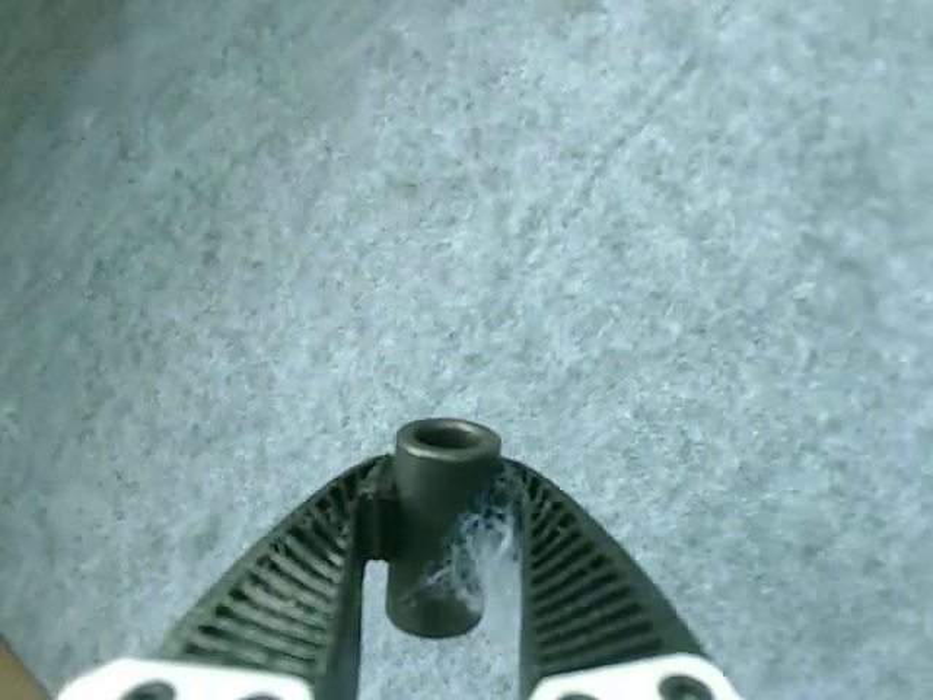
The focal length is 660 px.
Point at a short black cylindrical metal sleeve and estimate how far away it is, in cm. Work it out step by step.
Pixel: (445, 463)
Edge pixels: (439, 638), (448, 419)
Apparent size = sqrt((448 - 439)**2 + (638 - 419)**2) = 219 px
Physical size ~ 3.8 cm
Distance = focal length * physical size / apparent size = 660 * 3.8 / 219 = 11.5 cm
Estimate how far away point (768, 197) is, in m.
0.166
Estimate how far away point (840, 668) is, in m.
0.145
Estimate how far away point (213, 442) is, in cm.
21.1
